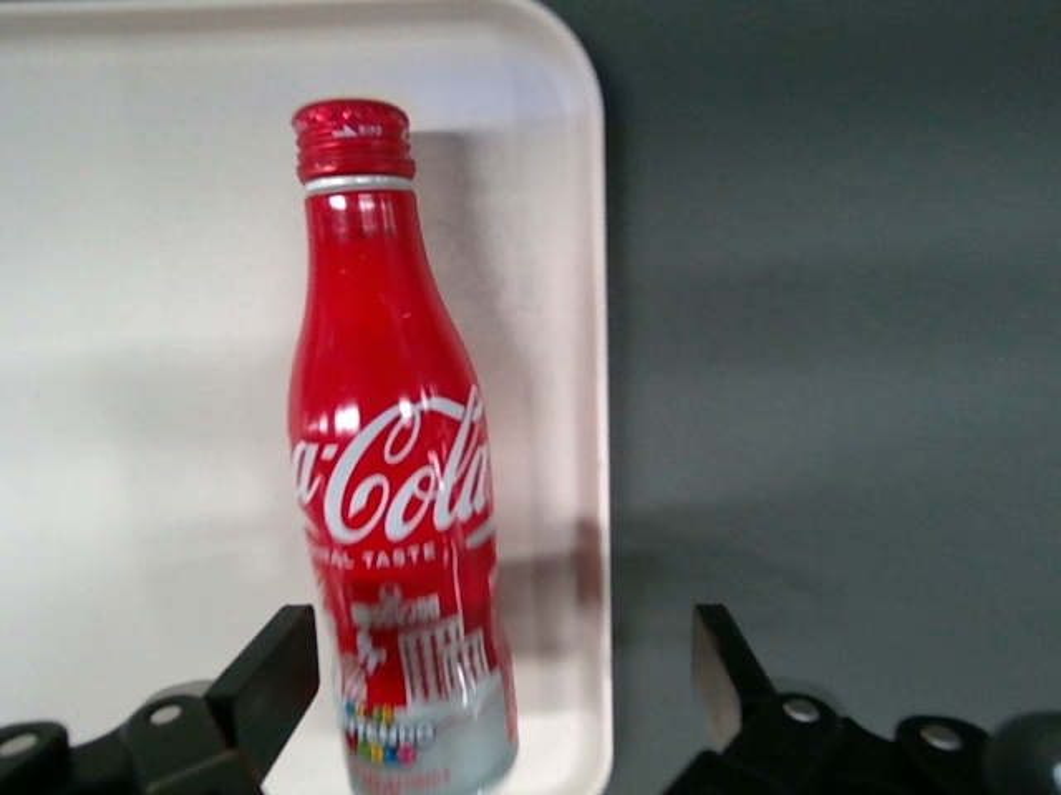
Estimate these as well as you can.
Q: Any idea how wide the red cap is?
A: It measures about 1.7 centimetres.
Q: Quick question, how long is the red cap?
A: 2.6 centimetres or so.
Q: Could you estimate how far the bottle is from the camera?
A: The depth is 15.2 centimetres.
